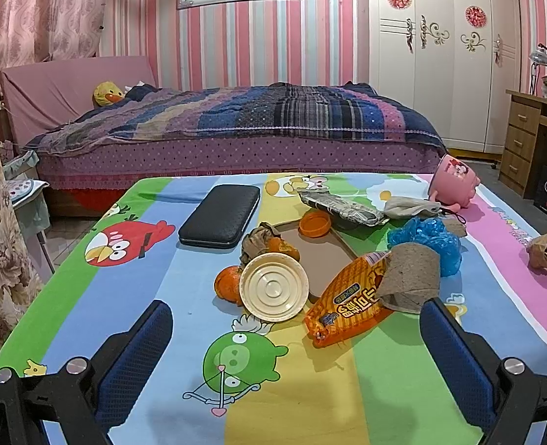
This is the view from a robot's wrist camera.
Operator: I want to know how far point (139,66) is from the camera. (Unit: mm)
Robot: 2619 millimeters
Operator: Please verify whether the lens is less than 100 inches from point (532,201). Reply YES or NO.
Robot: YES
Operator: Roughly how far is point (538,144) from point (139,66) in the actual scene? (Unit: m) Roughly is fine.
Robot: 3.57 meters
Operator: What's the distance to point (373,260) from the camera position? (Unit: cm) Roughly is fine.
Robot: 29 centimeters
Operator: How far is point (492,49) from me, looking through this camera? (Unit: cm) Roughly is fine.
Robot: 187 centimeters
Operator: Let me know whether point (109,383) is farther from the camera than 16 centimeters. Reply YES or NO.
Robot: NO
